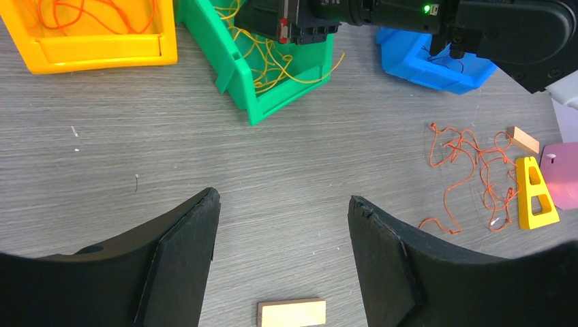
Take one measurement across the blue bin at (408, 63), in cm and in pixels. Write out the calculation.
Actual size ~ 16.7 cm
Edges: (377, 42), (484, 81)
Apparent size = sqrt((484 - 377)**2 + (81 - 42)**2) = 114 px
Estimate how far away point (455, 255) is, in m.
0.07
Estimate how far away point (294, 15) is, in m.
0.24
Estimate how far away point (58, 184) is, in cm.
26.0
